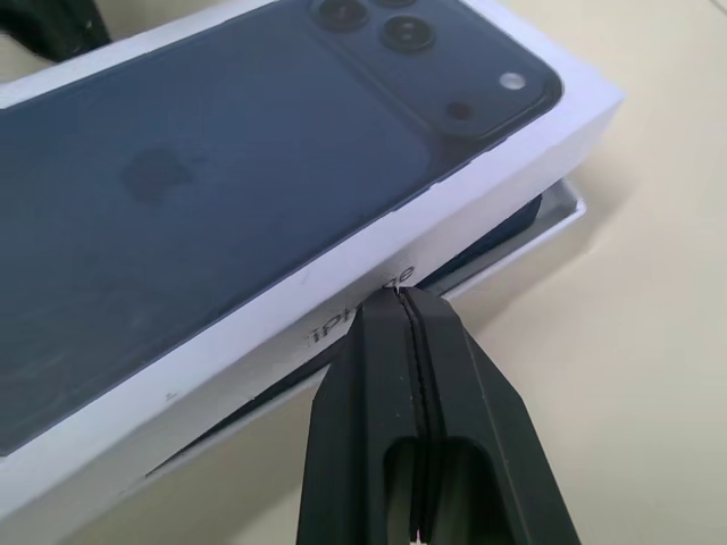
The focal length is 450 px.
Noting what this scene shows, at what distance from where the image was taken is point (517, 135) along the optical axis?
0.336 feet

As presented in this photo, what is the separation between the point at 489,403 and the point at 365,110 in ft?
0.236

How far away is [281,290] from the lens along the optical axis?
0.084 m

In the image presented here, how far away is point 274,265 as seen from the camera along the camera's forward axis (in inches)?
3.40

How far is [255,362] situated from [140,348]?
20mm

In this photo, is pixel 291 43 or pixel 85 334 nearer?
pixel 85 334

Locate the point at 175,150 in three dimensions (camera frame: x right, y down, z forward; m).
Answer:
(-0.040, -0.027, 0.098)

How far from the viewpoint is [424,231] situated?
9.0cm

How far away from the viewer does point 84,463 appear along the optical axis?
0.230ft

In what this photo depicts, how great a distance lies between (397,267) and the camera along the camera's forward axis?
93mm

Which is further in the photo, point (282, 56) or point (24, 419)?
point (282, 56)

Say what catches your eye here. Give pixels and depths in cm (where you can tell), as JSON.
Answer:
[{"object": "white box", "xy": [551, 221], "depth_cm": 13.8}, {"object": "phone", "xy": [504, 228]}]

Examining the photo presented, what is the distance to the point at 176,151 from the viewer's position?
0.321ft

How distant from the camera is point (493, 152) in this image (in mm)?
100

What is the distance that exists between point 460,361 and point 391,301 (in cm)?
2.4

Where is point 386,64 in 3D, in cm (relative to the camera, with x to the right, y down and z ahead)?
(0.7, -5.2, 11.2)

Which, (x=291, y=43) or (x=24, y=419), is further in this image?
(x=291, y=43)
